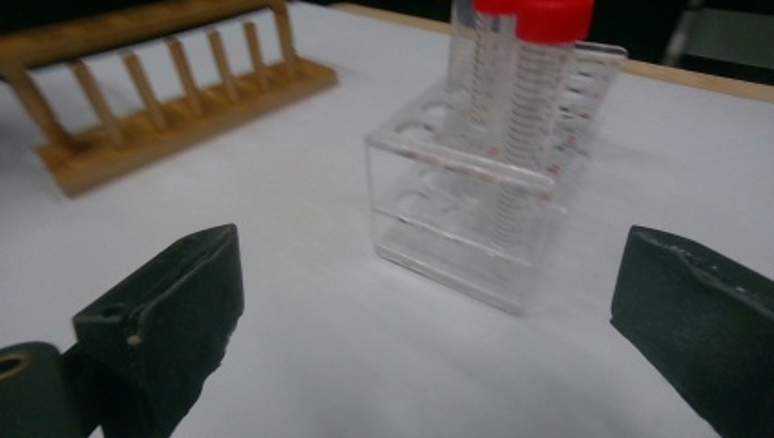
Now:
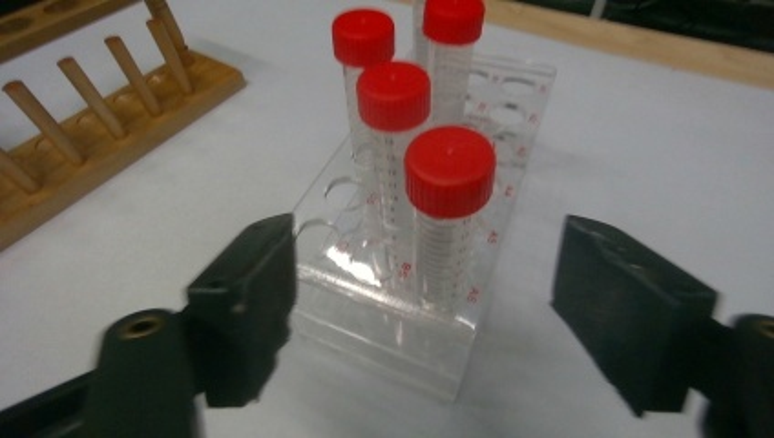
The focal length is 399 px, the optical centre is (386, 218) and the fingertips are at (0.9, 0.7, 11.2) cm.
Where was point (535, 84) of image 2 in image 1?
[605, 64]
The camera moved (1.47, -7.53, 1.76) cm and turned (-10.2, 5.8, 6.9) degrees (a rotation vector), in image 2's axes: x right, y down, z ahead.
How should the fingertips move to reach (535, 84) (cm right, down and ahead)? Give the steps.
In image 1: (605, 64)
Lens distortion: small
Corrected for the turn = (605, 64) rotated by (10.2, -5.8, -6.9) degrees = (548, -39)
Parallax in y = -39 - 84 = -123 px
Pixels from centre = -39 - 218 = -257 px
Depth = (focal length * move down - pixels from centre * move ahead) / parallax = (399 * (-7.53) - (-257) * 1.76) / (-123) = (-3004.47 - (-452.32)) / (-123) = -2552.15 / (-123) = 20.7 cm
Right of the camera = (x - centre x) * depth / focal length = (535 - 386) * 20.7 / 399 = 7.7 cm
Down from the camera = (y - centre y) * depth / focal length = (84 - 218) * 20.7 / 399 = -7.0 cm
From the fingertips = (right, down, depth) - fingertips = (7.7, -7.0, 20.7) - (0.9, 0.7, 11.2) = (6.8, -7.7, 9.5) cm
Would the fingertips close on that exact spot? no
